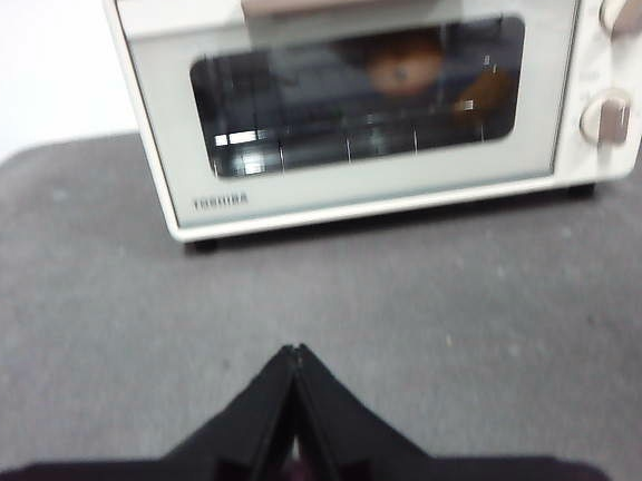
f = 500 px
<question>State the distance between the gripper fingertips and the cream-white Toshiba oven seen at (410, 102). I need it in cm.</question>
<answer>28.4 centimeters, roughly.</answer>
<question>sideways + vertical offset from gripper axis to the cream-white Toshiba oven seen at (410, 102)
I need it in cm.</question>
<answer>It's 8.1 centimeters right and 4.9 centimeters up.</answer>
